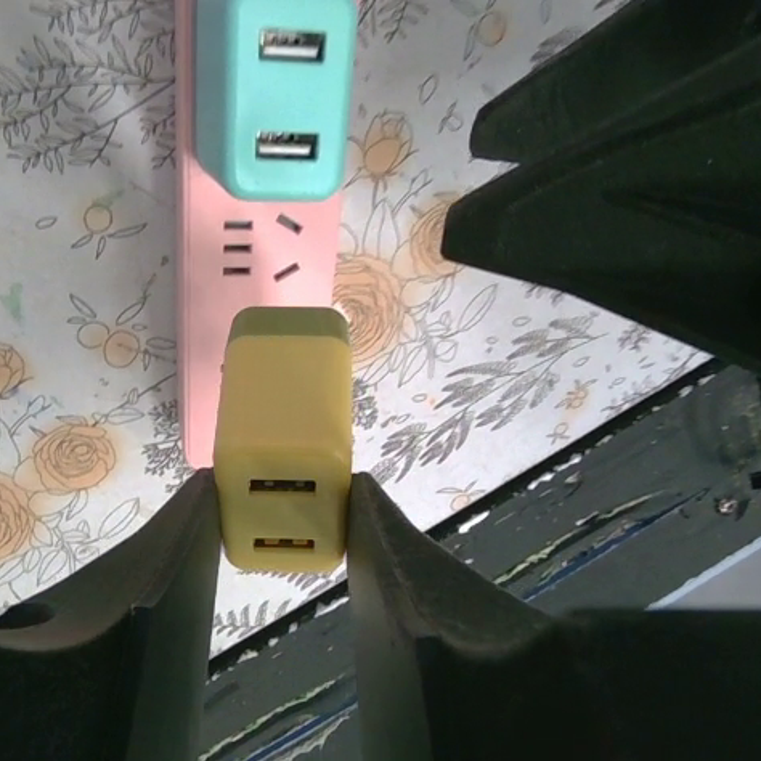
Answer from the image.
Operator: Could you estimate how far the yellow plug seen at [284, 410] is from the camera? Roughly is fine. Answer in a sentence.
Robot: From the viewpoint of this photo, the yellow plug seen at [284, 410] is 13 cm away.
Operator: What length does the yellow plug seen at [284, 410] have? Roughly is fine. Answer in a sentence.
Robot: From one end to the other, the yellow plug seen at [284, 410] is roughly 5 cm.
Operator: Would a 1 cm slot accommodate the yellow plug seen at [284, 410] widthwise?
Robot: no
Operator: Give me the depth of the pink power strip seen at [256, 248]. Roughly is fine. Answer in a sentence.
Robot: From where the picture was taken, the pink power strip seen at [256, 248] is about 19 cm away.
